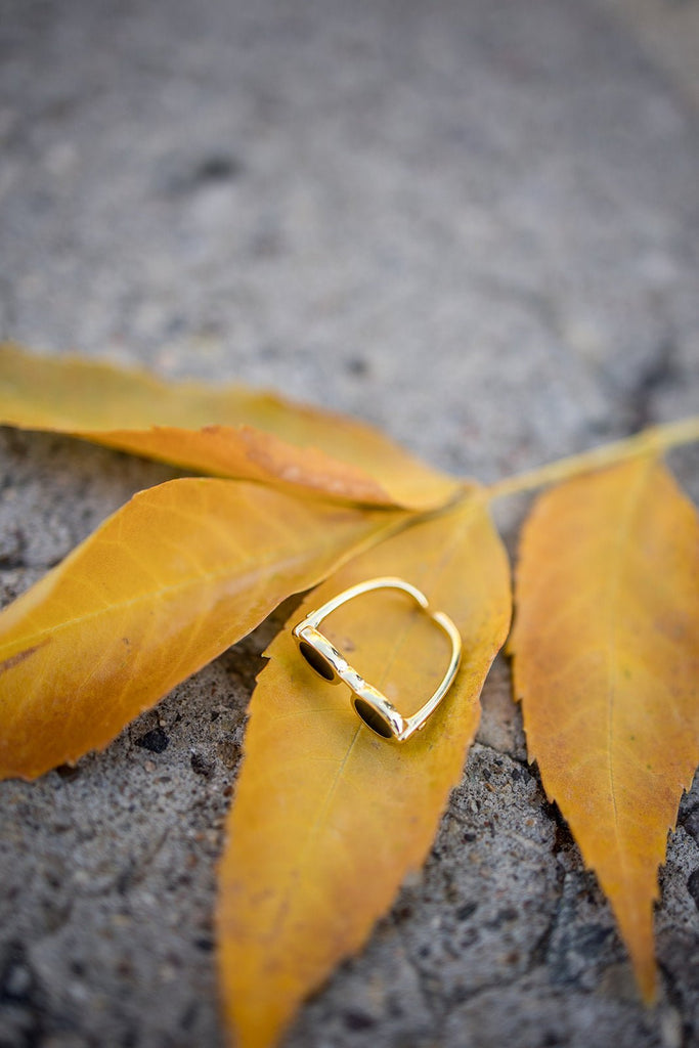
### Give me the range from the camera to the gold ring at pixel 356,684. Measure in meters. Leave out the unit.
0.13

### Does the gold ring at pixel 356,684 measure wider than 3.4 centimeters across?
no

